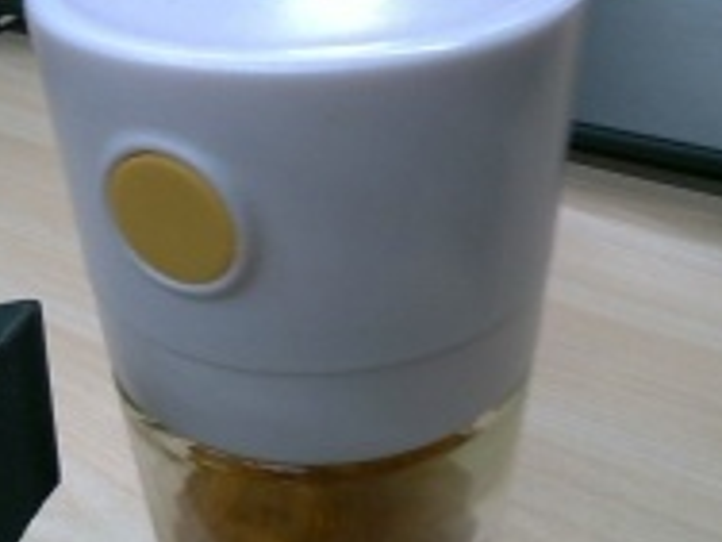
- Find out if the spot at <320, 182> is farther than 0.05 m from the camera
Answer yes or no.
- yes
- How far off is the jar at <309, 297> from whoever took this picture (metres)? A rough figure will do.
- about 0.09 m
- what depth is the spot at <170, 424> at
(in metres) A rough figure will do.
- about 0.11 m
